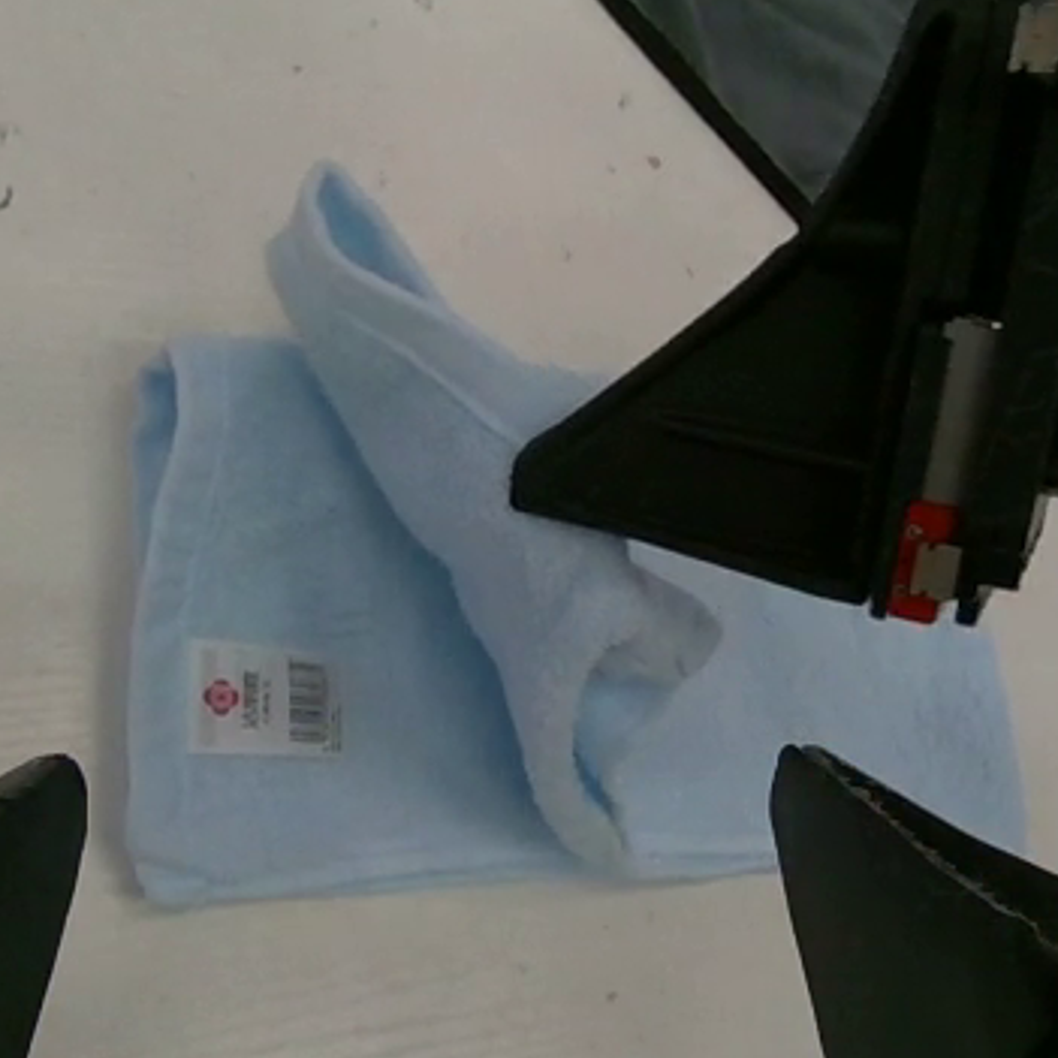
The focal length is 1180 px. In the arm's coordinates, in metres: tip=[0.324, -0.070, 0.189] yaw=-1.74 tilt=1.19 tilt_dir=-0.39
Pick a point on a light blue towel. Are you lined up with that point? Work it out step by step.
Light blue towel: pixel (318, 634)
Where the gripper would land, going straight down: (112, 845)
Error right in the image ≈ 0.054 m
Error up in the image ≈ 0.061 m
Image right, in the arm's axes = (cos(yaw), sin(yaw)) = (cos(-1.74), sin(-1.74)) = (-0.168, -0.986)
Image up, in the arm's axes = (-sin(yaw), cos(yaw)) = (0.986, -0.168)
Move = error right × image right + error up × image up = 0.054 × (-0.168, -0.986) + 0.061 × (0.986, -0.168) = (0.051, -0.063) m
New position = tip + move = (0.324, -0.070) + (0.051, -0.063) = (0.375, -0.133) m
Length of the move = √(0.051² + (-0.063)²) = 0.081 m
Lined up (within 0.02 m)? 0.081 ≥ 0.02, so no
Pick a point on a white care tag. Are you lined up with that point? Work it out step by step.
White care tag: pixel (257, 697)
Where the gripper would land, going straight down: (112, 845)
Error right in the image ≈ 0.036 m
Error up in the image ≈ 0.042 m
Image right, in the arm's axes = (cos(yaw), sin(yaw)) = (cos(-1.74), sin(-1.74)) = (-0.168, -0.986)
Image up, in the arm's axes = (-sin(yaw), cos(yaw)) = (0.986, -0.168)
Move = error right × image right + error up × image up = 0.036 × (-0.168, -0.986) + 0.042 × (0.986, -0.168) = (0.035, -0.043) m
New position = tip + move = (0.324, -0.070) + (0.035, -0.043) = (0.359, -0.113) m
Length of the move = √(0.035² + (-0.043)²) = 0.055 m
Lined up (within 0.02 m)? 0.055 ≥ 0.02, so no
